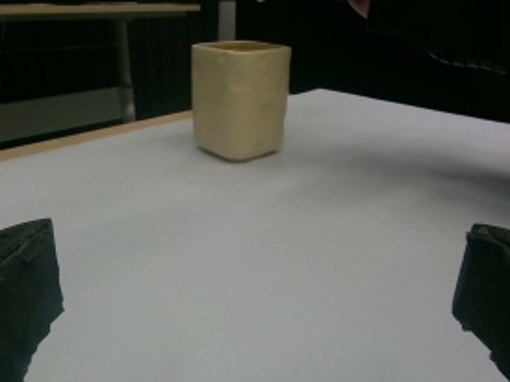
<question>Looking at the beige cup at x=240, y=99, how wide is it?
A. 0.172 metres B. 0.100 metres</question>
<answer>B</answer>
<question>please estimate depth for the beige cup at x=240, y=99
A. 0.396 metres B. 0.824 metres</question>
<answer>A</answer>
